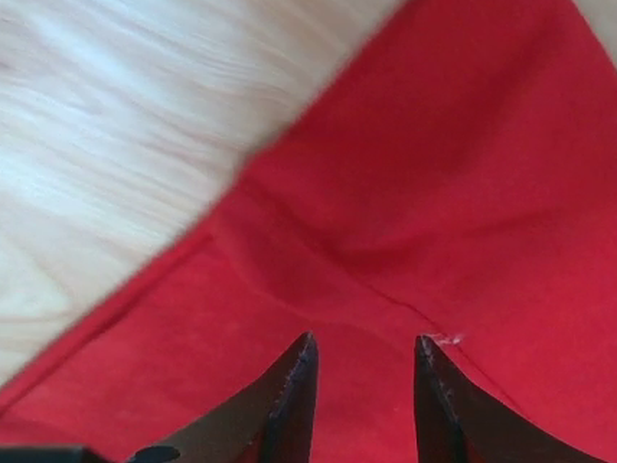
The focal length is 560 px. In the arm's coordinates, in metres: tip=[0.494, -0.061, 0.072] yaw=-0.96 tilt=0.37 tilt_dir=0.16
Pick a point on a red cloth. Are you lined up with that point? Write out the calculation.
Red cloth: at (476, 193)
Going straight down, the gripper lands at: (339, 252)
Offset right in the image: about 0.046 m
Offset up in the image: about 0.020 m
Image right, in the arm's axes = (cos(yaw), sin(yaw)) = (cos(-0.96), sin(-0.96)) = (0.574, -0.819)
Image up, in the arm's axes = (-sin(yaw), cos(yaw)) = (0.819, 0.574)
Move = offset right * image right + offset up * image up = 0.046 * (0.574, -0.819) + 0.020 * (0.819, 0.574) = (0.043, -0.026) m
New position = tip + move = (0.494, -0.061) + (0.043, -0.026) = (0.537, -0.087) m
Length of the move = sqrt(0.043^2 + (-0.026)^2) = 0.050 m
Lined up (within 0.02 m)? 0.050 >= 0.02, so no
